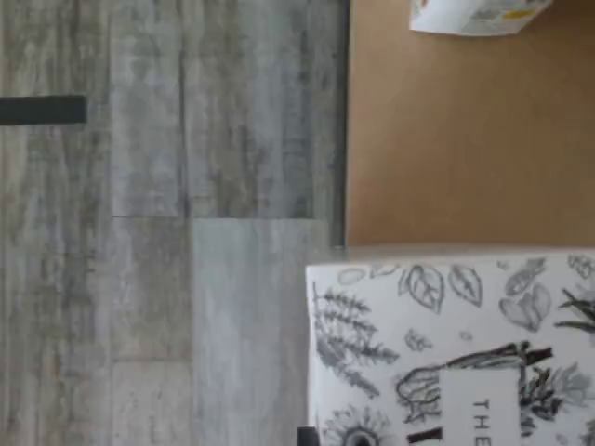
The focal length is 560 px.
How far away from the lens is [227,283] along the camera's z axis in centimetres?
37.9

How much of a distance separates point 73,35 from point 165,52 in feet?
0.200

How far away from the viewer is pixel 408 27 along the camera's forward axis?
0.992ft

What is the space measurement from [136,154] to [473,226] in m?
0.222

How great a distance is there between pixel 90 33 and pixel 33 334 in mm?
203

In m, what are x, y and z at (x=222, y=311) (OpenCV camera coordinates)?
(-0.056, 0.053, 0.379)

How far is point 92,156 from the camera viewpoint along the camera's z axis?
375 mm

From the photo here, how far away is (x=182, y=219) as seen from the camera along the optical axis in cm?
37.7

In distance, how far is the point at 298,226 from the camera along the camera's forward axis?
379 mm

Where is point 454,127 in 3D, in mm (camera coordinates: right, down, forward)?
(80, -57, 304)

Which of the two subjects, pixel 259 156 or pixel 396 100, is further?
pixel 259 156

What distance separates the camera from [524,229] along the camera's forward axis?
1.003 feet

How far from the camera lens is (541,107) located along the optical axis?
0.995 feet

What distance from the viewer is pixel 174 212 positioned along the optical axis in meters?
0.377

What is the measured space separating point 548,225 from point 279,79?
0.632 ft

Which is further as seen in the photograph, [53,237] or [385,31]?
[53,237]

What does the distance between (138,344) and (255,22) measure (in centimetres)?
22.9

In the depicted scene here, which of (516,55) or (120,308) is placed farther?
(120,308)

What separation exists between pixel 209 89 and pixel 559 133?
0.217 m

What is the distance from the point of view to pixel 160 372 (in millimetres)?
379

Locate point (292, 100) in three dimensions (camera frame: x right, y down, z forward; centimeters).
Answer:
(-0.9, -8.9, 37.7)
